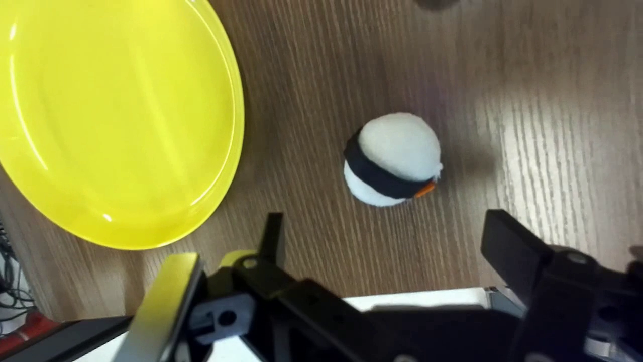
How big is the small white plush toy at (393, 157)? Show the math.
Actual size ~ 4.9 cm
Edges: (344, 175), (438, 142)
Size in pixels = sqrt((438 - 344)**2 + (175 - 142)**2) = 100 px
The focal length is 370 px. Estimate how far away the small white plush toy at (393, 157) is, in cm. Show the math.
Depth = focal length * actual size / size in pixels = 370 * 4.9 / 100 = 18.1 cm
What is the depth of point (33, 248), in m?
0.293
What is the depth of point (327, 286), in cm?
24.0
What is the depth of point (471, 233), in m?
0.209
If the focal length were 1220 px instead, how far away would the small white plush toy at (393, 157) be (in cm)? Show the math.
Depth = focal length * actual size / size in pixels = 1220 * 4.9 / 100 = 59.8 cm
